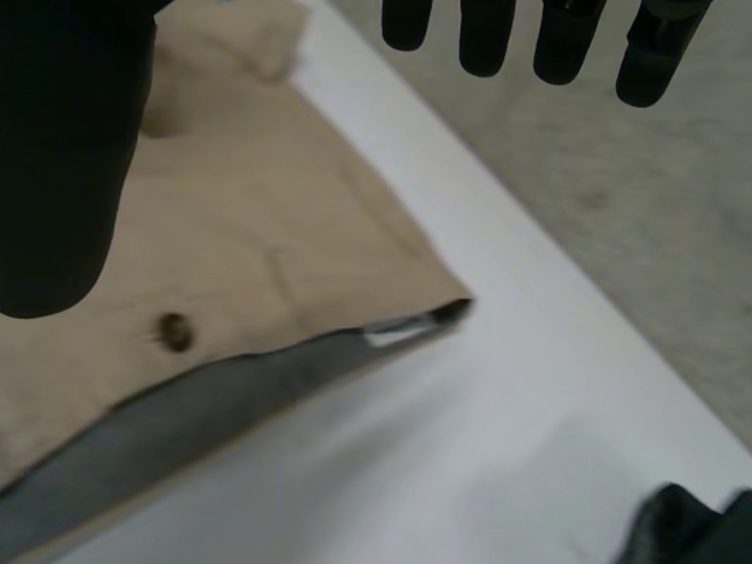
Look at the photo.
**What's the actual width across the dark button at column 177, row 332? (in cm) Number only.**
1.6

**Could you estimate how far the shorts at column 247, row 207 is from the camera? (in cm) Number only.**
33.0

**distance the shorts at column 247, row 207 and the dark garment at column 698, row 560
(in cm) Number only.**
31.4

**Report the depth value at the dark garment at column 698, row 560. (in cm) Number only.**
29.2

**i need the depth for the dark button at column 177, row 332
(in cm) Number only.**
25.5

